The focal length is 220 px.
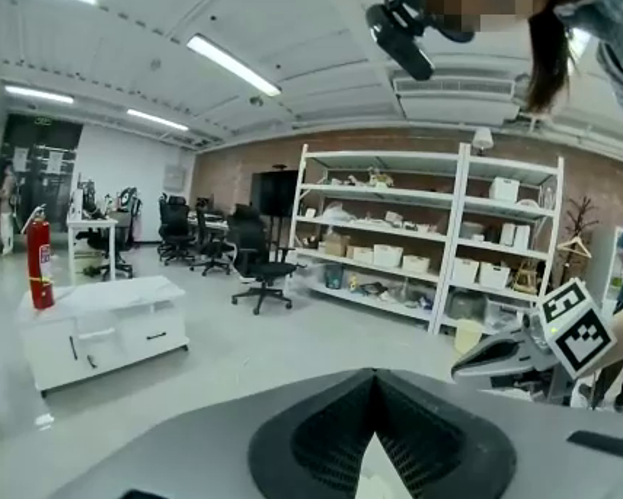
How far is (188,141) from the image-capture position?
5.104 meters

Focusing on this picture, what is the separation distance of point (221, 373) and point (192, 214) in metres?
3.899

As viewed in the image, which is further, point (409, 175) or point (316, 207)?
point (316, 207)

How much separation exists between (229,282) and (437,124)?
11.346ft

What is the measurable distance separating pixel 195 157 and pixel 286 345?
5.840m

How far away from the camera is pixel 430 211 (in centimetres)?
241.3

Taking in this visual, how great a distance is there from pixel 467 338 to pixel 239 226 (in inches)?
100.11

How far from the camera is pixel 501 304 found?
1.504 m

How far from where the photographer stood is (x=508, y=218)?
6.134ft

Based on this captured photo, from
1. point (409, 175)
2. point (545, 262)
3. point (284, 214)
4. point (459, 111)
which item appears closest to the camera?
point (545, 262)

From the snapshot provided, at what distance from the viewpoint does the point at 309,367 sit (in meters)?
1.367

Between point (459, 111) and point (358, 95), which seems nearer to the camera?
point (459, 111)

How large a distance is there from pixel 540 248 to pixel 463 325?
1351mm

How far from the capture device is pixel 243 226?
8.216 ft

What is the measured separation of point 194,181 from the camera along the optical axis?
561.3cm

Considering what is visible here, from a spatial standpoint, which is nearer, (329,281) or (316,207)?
(329,281)

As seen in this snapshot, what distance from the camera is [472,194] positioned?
6.917 feet

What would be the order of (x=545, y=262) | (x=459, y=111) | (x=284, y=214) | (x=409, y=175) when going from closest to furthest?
(x=545, y=262) < (x=459, y=111) < (x=409, y=175) < (x=284, y=214)

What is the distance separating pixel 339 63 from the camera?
2.145 meters

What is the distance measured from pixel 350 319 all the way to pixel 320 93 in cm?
305.6

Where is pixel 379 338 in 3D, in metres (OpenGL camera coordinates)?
(0.585, -0.808, -1.813)

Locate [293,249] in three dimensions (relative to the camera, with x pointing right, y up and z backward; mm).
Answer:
(-216, 1, -2646)

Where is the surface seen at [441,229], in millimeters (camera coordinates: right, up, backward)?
(1545, 272, -2324)
